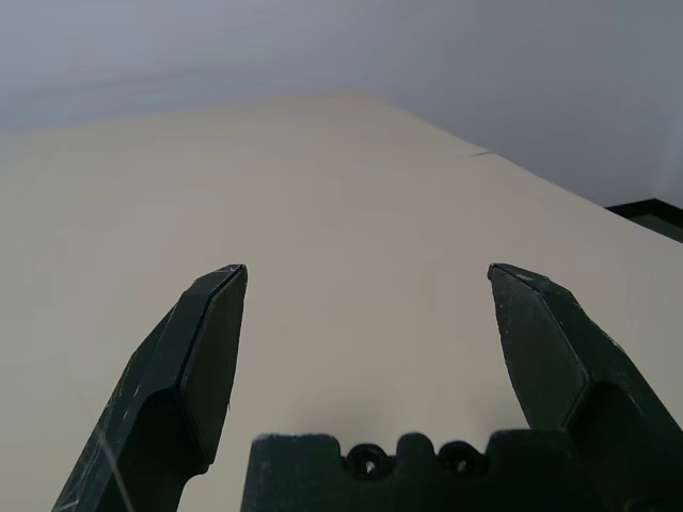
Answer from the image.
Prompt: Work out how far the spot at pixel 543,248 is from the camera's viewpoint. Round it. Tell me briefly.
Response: It's about 29 centimetres away.

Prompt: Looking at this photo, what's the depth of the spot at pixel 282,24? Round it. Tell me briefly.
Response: Depth: 69 centimetres.

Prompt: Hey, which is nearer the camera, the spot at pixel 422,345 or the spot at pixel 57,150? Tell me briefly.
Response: The nearer one is the spot at pixel 422,345.

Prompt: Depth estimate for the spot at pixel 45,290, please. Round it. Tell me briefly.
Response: The camera is 29 centimetres from the spot at pixel 45,290.

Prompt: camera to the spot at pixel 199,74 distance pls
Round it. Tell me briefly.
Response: Depth: 69 centimetres.

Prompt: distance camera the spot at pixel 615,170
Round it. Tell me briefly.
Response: 114 centimetres.

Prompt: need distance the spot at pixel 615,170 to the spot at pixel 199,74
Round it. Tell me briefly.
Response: About 109 centimetres apart.

